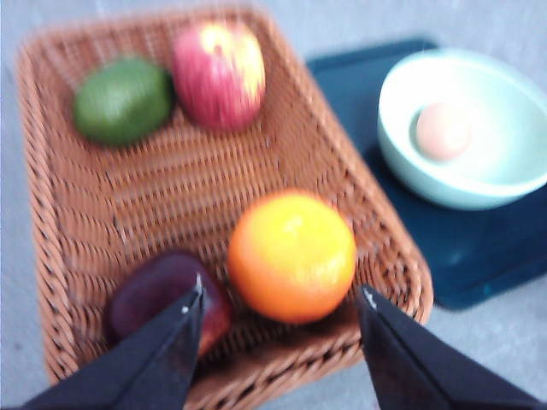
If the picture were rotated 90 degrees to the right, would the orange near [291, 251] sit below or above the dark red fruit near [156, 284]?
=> Below.
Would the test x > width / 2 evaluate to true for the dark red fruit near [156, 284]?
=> No.
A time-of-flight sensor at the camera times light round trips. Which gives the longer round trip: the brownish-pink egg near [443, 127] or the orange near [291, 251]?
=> The brownish-pink egg.
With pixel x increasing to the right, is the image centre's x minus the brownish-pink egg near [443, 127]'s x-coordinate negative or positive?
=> Negative.
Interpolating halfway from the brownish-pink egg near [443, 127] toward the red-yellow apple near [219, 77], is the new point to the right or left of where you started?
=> Left.
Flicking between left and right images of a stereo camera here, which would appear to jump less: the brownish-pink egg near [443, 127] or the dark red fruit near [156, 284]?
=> The brownish-pink egg.
